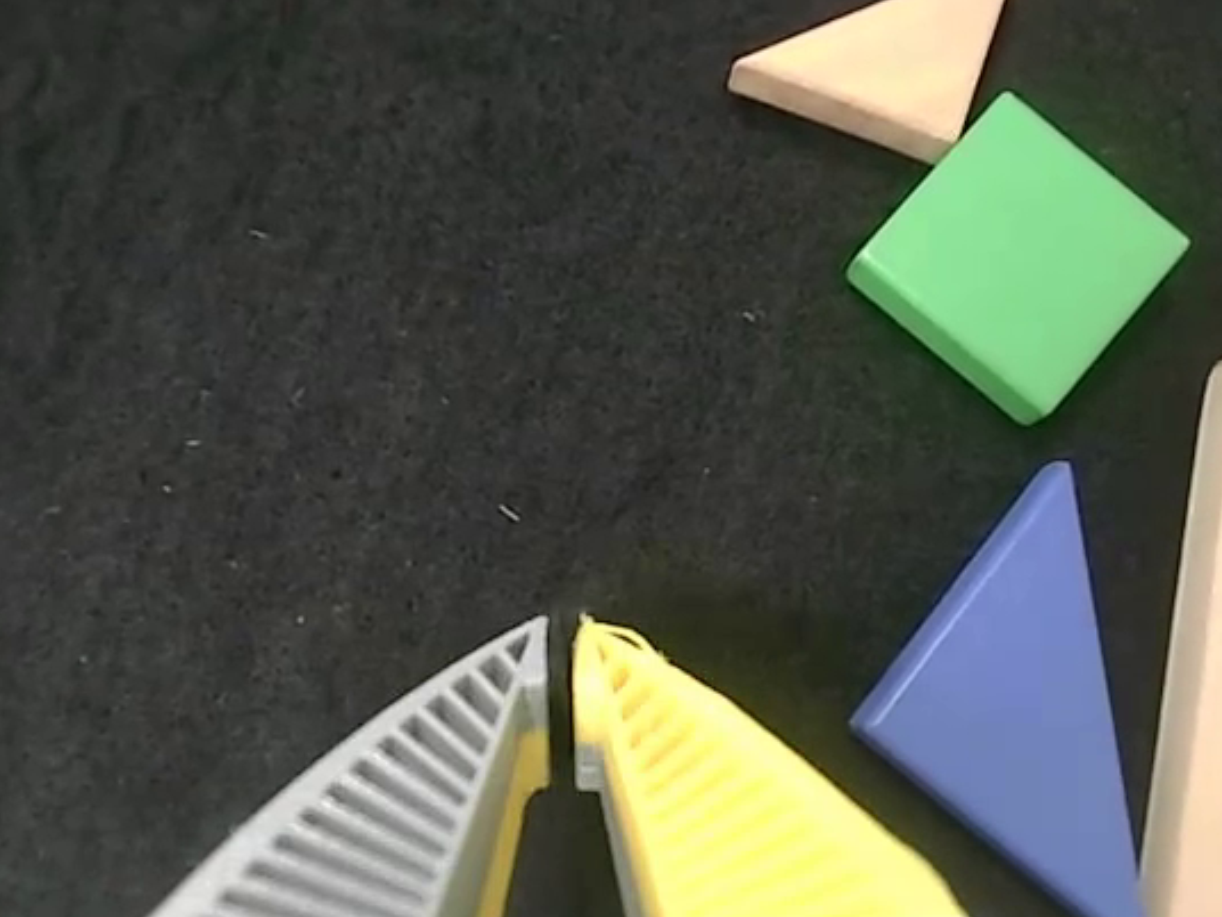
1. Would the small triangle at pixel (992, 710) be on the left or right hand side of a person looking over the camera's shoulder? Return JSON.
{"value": "right"}
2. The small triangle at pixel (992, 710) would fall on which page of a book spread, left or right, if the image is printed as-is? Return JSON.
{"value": "right"}
